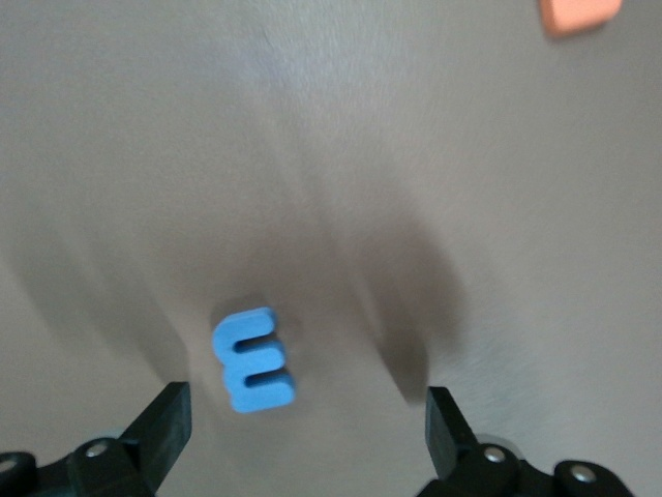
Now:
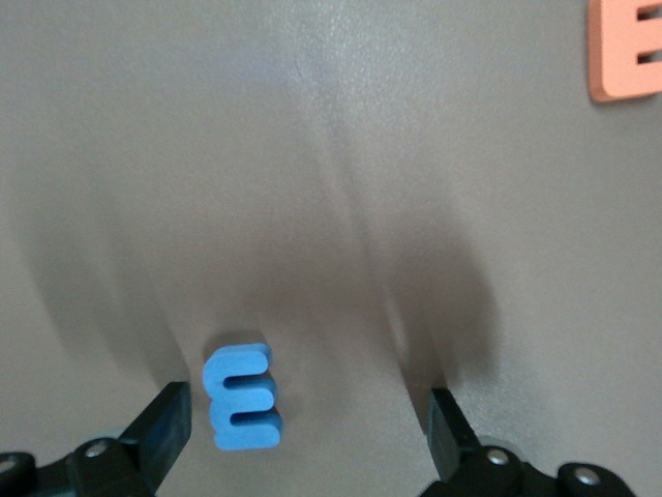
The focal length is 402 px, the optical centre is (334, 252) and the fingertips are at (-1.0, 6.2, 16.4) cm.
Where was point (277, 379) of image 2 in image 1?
[284, 338]
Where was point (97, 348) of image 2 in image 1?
[91, 337]
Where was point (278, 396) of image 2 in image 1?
[287, 354]
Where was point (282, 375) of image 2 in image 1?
[289, 334]
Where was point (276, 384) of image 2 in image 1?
[284, 343]
